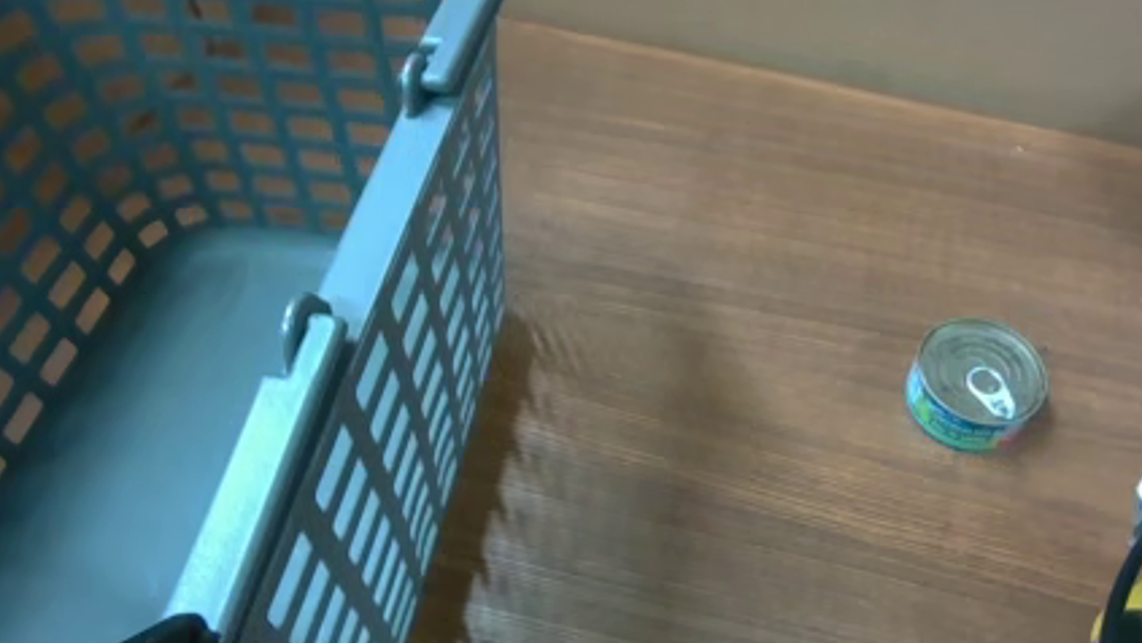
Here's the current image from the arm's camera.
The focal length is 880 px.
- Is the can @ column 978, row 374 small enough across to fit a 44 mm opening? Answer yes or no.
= no
